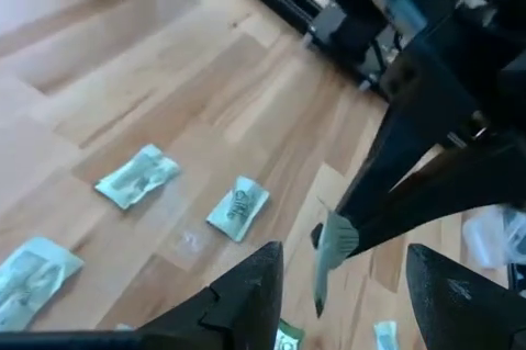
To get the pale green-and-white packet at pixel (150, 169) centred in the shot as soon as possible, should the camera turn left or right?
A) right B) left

B)

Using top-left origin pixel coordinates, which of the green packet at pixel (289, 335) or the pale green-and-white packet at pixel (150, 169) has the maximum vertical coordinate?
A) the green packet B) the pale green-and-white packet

A)

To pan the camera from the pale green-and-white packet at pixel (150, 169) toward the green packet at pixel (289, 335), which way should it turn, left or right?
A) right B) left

A)

